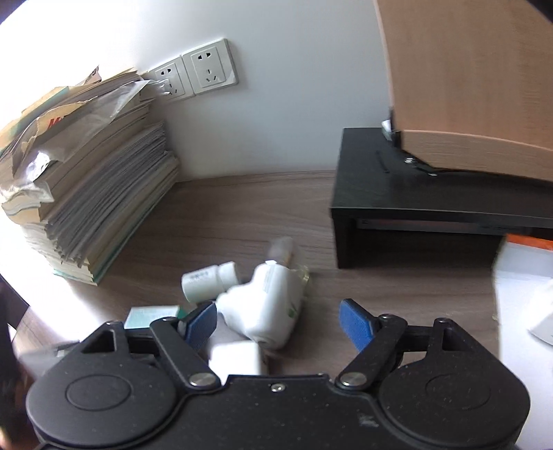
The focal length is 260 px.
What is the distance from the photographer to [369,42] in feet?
0.83

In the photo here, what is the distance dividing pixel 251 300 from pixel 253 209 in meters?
0.20

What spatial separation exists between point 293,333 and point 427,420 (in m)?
0.18

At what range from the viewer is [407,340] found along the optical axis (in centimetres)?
8.2

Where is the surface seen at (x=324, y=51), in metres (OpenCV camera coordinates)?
(0.064, -0.264, 0.281)

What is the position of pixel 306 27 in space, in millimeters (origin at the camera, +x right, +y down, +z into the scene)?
(39, -296, 262)

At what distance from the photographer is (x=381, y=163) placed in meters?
0.24

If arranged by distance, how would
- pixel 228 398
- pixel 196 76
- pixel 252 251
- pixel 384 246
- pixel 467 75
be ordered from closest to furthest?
1. pixel 228 398
2. pixel 467 75
3. pixel 384 246
4. pixel 252 251
5. pixel 196 76

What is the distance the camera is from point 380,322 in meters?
0.09

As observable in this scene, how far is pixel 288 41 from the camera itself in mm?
283

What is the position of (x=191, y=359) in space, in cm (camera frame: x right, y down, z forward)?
(-2.5, 3.3, 6.5)

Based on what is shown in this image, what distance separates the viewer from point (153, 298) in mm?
278

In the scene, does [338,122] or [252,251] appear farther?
[338,122]

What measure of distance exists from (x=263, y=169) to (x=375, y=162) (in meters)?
0.24

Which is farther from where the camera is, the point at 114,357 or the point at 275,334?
the point at 275,334

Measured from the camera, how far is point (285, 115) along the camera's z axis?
1.201 ft

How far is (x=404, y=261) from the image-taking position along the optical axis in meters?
0.24

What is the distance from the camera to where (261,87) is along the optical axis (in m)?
0.34

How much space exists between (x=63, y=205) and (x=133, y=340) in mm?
300

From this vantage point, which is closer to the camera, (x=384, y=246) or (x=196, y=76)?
(x=384, y=246)

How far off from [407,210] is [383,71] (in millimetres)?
233

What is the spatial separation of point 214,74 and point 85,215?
29.1 centimetres

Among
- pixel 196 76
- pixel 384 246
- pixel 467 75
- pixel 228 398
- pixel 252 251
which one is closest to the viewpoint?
pixel 228 398
